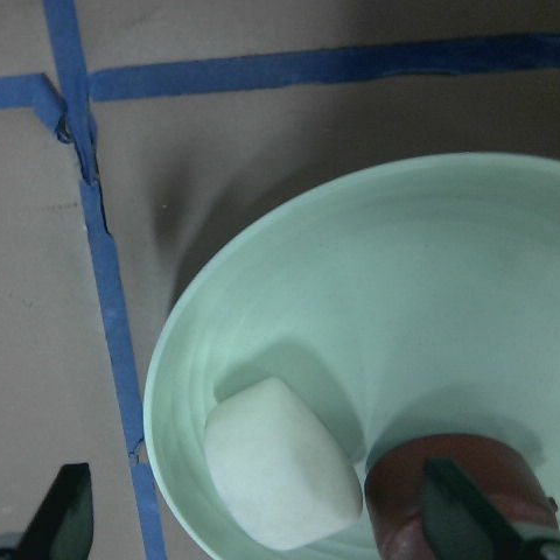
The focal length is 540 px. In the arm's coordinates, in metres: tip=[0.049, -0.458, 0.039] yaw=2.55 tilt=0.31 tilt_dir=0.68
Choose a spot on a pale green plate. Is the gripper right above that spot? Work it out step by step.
Pale green plate: pixel (408, 292)
Where the gripper would land: (256, 384)
Error right in the picture ≈ 0.052 m
Error up in the picture ≈ 0.040 m
Picture right, in the arm's axes = (cos(yaw), sin(yaw)) = (cos(2.55), sin(2.55)) = (-0.830, 0.558)
Picture up, in the arm's axes = (-sin(yaw), cos(yaw)) = (-0.558, -0.830)
Move = error right × picture right + error up × picture up = 0.052 × (-0.830, 0.558) + 0.040 × (-0.558, -0.830) = (-0.065, -0.004) m
Target = tip + move = (0.049, -0.458) + (-0.065, -0.004) = (-0.016, -0.462) m
Length of the move = √((-0.065)² + (-0.004)²) = 0.065 m
Lined up (within 0.02 m)? 0.065 ≥ 0.02, so no
